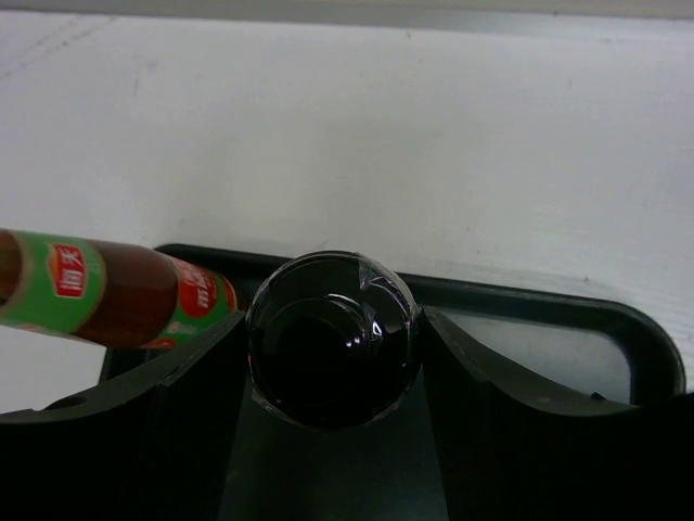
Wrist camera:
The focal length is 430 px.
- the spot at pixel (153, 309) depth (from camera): 20.4 cm.
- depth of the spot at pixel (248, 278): 29.5 cm.
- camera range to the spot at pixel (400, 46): 31.3 cm.
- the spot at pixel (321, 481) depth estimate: 26.4 cm.
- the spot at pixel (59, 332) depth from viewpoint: 17.1 cm.
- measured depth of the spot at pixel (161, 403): 7.9 cm.
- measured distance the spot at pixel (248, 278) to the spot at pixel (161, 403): 21.9 cm.
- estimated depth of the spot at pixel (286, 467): 27.1 cm.
